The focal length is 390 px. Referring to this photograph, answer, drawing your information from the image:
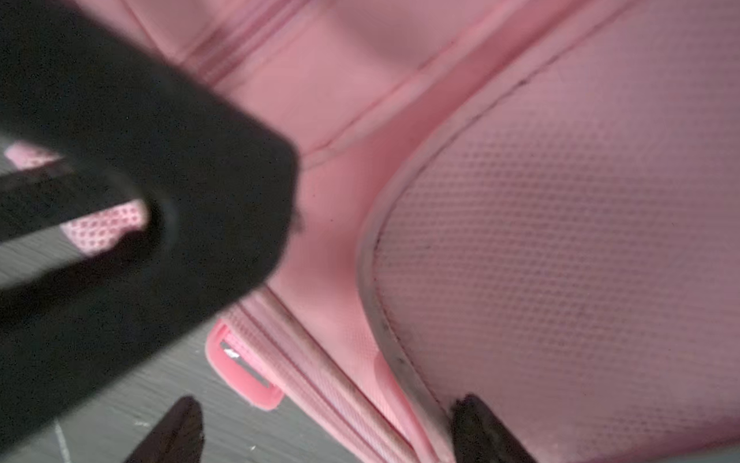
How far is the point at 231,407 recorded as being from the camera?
0.204m

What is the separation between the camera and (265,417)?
0.676ft

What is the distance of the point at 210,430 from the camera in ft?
0.685

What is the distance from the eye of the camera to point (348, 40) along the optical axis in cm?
9.0

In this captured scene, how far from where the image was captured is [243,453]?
0.698 ft
